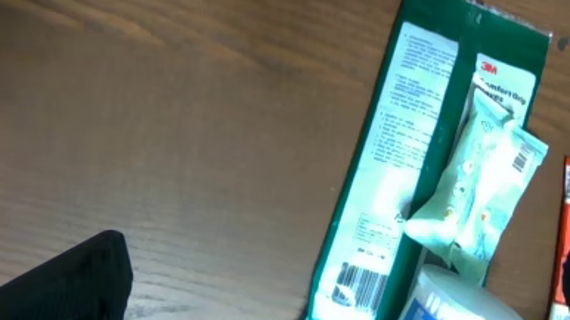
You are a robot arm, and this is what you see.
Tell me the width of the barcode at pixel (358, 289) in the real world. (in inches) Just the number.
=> 1.3
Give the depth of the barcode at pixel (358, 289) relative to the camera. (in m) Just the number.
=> 0.358
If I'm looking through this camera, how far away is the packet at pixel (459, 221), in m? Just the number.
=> 0.351
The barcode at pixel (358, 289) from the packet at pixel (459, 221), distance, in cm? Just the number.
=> 9.2
